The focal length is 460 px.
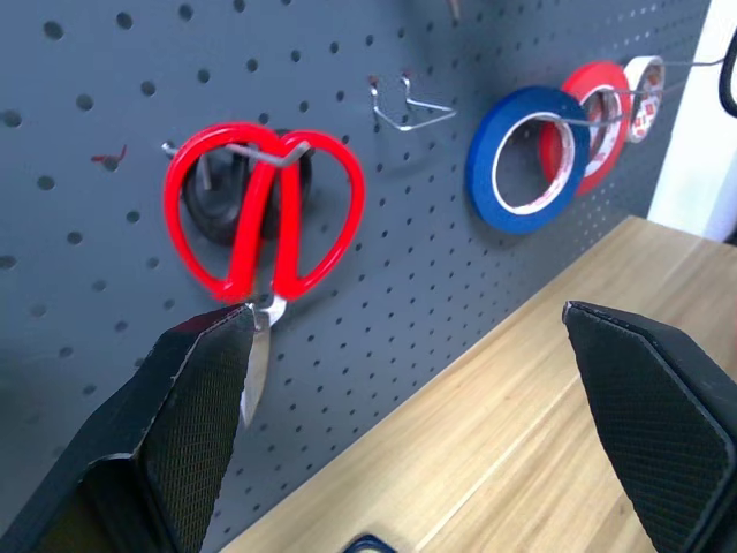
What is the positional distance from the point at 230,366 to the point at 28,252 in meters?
0.16

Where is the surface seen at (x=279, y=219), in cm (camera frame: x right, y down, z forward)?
(-4.1, -2.7, 20.7)

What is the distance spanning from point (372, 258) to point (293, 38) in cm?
14.7

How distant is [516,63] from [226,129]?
0.24 metres

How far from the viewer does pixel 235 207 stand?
0.20 metres

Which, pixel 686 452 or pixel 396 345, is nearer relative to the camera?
pixel 686 452

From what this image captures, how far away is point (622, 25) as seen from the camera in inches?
15.95

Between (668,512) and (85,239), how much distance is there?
0.734 feet

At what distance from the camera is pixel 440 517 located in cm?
32.6

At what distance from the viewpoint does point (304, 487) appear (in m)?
0.35

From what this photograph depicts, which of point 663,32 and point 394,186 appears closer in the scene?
point 394,186

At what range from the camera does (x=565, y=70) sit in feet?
1.23

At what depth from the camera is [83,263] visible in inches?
8.03

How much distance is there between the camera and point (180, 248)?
20.2 cm

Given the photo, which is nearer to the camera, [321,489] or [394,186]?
[394,186]

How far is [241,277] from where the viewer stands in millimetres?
206

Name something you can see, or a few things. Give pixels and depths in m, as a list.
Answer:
- red-orange roll [590,111]: 0.400 m

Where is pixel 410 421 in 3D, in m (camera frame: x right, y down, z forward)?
(0.037, 0.125, 0.395)
